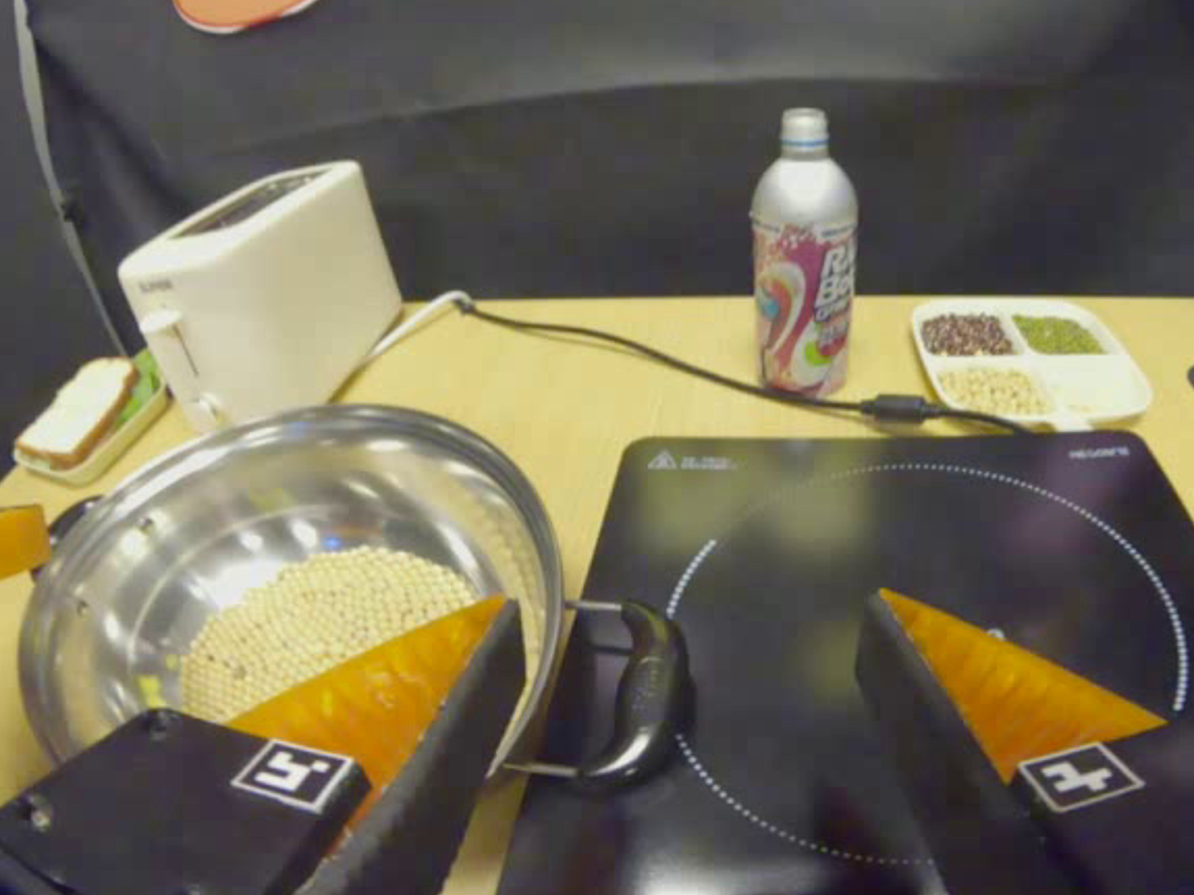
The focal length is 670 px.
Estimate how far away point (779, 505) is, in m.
0.29
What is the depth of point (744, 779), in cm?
17.6
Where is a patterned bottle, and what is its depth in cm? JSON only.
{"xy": [804, 254], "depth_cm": 38.1}
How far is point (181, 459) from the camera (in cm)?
28.9
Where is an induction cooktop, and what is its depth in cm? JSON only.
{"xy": [933, 570], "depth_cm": 24.5}
